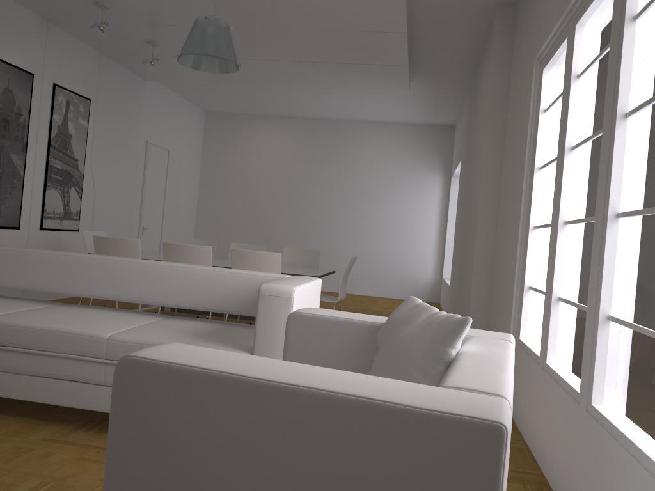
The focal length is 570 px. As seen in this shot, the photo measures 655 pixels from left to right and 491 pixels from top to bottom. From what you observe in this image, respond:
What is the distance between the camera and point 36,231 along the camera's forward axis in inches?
266

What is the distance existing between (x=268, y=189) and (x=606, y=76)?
9.45 meters

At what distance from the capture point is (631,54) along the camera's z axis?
2.28 metres

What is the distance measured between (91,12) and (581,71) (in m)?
5.28

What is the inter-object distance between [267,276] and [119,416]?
227cm

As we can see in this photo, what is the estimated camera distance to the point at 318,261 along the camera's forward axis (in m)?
7.04

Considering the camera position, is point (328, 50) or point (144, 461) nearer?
point (144, 461)

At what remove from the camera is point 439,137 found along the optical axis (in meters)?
11.2

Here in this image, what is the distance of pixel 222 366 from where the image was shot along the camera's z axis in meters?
1.12

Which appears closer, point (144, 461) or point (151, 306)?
point (144, 461)

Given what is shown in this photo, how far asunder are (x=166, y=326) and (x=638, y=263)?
2.36 meters

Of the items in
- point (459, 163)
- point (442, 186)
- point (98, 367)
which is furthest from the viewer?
point (442, 186)

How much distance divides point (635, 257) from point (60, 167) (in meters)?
6.74

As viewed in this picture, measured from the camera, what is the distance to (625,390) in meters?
2.06

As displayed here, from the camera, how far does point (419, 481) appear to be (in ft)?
3.12

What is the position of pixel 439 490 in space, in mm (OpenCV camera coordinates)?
(185, 426, 942)

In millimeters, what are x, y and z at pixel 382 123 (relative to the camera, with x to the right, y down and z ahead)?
(1099, -2209, 11392)

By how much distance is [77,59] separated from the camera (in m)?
7.22

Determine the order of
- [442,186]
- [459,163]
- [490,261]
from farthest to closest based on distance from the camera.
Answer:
[442,186] → [459,163] → [490,261]

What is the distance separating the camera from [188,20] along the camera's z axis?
6.19m

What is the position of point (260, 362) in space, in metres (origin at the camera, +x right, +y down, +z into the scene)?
(-0.14, 0.26, 1.17)

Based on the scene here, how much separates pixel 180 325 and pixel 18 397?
881 millimetres
